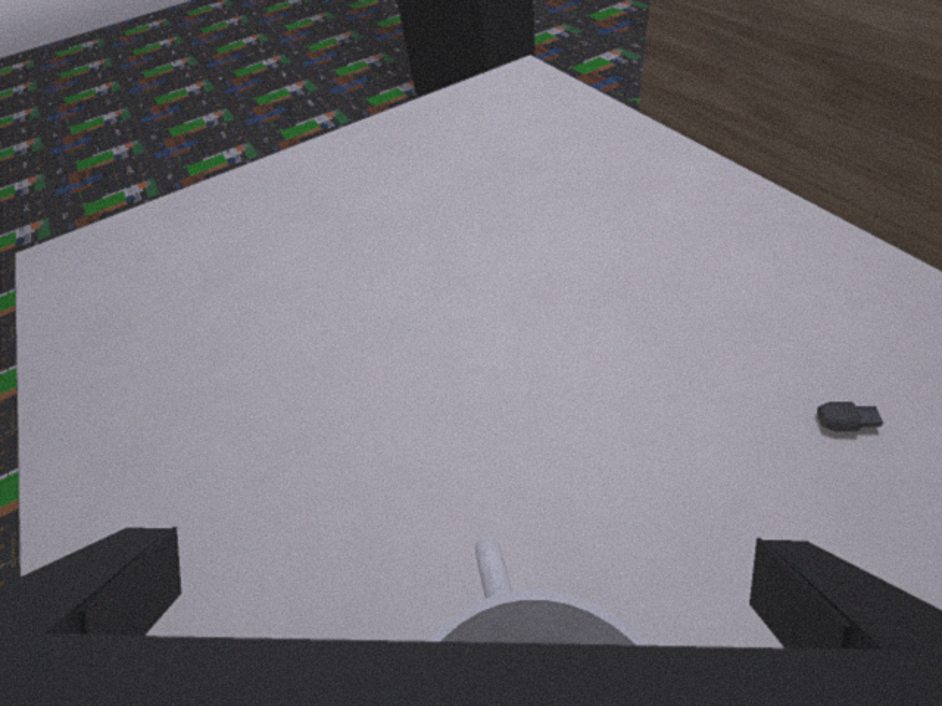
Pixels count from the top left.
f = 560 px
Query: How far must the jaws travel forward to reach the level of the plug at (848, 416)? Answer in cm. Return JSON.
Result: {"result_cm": 21.2}
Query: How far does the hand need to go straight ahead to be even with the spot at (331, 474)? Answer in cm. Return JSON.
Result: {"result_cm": 23.3}
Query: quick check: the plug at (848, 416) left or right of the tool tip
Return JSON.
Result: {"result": "right"}
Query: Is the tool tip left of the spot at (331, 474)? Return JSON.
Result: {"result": false}
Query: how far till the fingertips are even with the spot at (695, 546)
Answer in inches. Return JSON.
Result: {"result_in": 6.9}
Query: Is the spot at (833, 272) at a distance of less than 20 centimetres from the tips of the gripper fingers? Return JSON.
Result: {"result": false}
